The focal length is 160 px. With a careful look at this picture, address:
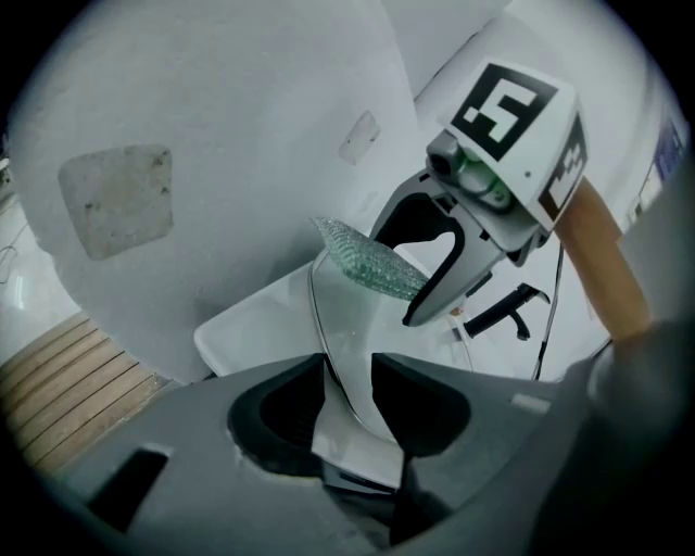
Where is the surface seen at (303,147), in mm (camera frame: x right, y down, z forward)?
(-36, -105, 111)

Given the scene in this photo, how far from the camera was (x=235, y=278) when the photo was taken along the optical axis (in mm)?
166

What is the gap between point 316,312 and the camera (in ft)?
0.498

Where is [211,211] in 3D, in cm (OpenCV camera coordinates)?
(-9.3, -4.4, 8.9)

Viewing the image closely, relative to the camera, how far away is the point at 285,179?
0.126 meters

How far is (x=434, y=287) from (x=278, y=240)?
17.5 cm

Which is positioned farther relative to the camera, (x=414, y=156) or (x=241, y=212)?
(x=414, y=156)

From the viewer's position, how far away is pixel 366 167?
0.719ft

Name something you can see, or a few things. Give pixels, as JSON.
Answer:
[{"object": "glass pot lid", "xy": [364, 319]}]

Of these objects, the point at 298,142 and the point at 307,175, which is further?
the point at 307,175

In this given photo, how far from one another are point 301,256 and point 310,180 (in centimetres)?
14.4

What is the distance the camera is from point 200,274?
0.378 feet

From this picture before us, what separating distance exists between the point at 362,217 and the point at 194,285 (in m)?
0.347

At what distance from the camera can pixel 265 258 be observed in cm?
19.4

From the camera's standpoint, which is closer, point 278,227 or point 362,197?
point 278,227

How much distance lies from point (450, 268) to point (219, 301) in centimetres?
23.7

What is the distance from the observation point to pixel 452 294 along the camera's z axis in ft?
0.352

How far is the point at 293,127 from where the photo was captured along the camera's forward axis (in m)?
0.090
